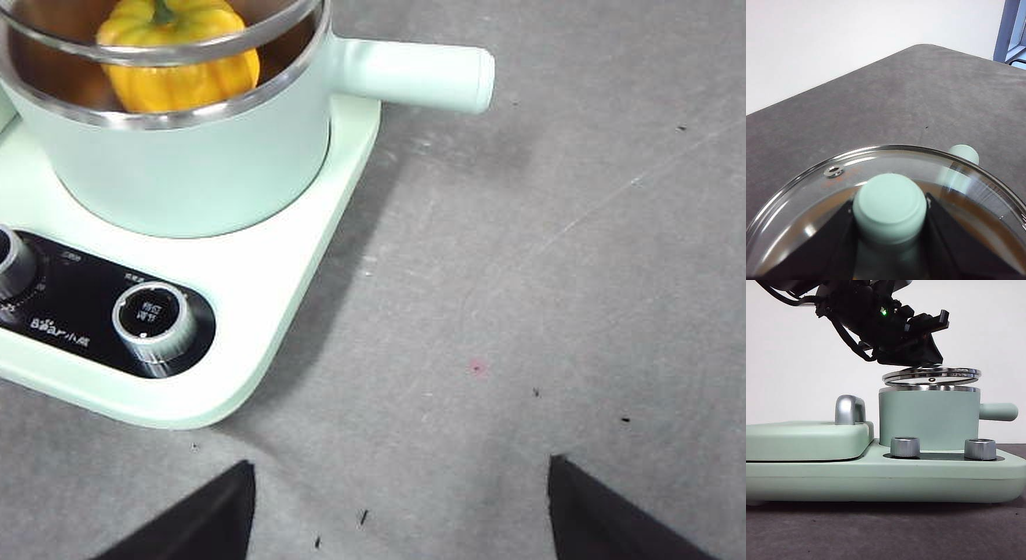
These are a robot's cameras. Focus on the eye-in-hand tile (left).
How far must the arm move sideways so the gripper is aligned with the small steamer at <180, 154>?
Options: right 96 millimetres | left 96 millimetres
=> left 96 millimetres
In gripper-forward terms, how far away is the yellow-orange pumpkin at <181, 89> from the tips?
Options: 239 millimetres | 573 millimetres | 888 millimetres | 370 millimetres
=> 239 millimetres
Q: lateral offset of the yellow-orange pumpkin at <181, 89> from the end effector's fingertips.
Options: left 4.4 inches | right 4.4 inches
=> left 4.4 inches
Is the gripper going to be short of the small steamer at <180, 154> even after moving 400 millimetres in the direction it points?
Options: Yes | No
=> No
